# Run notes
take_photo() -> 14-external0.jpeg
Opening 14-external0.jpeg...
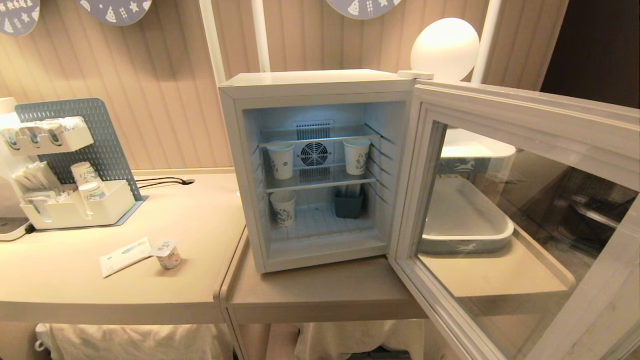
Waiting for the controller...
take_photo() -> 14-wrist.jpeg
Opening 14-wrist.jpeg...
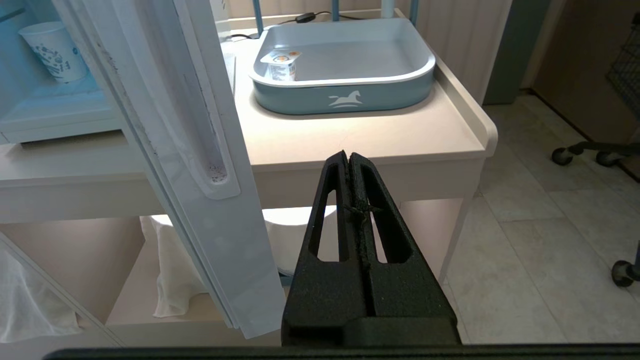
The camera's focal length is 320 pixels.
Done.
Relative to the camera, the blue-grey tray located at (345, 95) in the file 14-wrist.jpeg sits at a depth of 53.7 centimetres.
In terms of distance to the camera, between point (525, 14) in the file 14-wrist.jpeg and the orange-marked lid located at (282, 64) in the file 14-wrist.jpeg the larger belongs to point (525, 14) in the file 14-wrist.jpeg.
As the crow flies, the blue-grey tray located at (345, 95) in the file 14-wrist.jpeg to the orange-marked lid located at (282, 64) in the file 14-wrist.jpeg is 13.4 centimetres.
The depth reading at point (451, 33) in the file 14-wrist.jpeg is 100.7 centimetres.
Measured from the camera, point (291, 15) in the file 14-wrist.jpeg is 98.0 centimetres away.
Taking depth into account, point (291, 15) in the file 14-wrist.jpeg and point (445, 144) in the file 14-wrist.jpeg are 73.2 centimetres apart.
